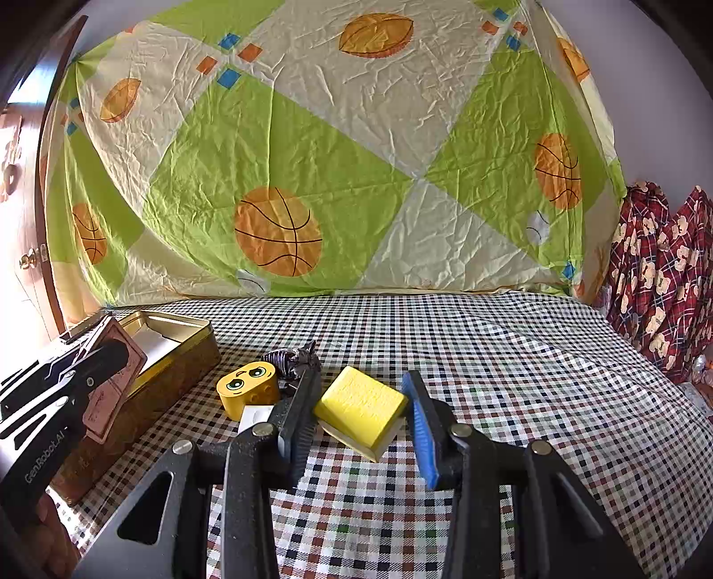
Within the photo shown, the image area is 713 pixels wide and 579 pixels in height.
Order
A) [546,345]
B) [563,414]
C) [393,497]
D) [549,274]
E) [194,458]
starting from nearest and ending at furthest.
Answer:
[194,458]
[393,497]
[563,414]
[546,345]
[549,274]

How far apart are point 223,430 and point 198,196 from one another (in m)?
0.398

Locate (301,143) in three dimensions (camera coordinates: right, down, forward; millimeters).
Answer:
(-95, -262, 378)

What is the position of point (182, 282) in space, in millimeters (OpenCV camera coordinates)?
(-371, -50, 484)

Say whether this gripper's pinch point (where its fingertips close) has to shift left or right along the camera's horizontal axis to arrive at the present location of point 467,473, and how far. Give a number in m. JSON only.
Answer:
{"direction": "right", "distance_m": 0.027}

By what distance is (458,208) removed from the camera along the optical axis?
1.391ft

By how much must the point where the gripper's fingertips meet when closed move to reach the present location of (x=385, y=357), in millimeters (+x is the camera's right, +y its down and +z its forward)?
(28, 23, 185)

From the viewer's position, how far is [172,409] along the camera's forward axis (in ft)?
0.723

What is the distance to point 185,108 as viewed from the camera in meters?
0.327

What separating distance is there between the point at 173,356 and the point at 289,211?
290mm

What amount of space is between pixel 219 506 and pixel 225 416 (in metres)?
0.100

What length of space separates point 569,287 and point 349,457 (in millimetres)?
548

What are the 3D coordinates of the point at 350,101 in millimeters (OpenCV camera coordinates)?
(-15, -334, 354)

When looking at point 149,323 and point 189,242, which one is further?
point 189,242

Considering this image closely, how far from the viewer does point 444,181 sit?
0.407 meters

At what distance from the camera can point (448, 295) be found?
47.3cm

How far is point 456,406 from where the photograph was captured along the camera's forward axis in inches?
9.14

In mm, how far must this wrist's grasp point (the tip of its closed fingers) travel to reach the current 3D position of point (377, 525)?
100

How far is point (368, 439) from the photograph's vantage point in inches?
3.47

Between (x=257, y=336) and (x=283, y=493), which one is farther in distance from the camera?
(x=257, y=336)

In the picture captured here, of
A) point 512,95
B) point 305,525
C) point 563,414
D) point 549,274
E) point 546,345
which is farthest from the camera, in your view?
point 549,274

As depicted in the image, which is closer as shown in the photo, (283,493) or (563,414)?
(283,493)

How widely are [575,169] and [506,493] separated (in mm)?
580

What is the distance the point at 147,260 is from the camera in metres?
0.452

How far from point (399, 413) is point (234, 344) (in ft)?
1.041

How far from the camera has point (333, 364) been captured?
308 mm

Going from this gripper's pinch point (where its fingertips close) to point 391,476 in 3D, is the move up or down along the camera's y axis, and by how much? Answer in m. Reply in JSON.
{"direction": "down", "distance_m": 0.085}
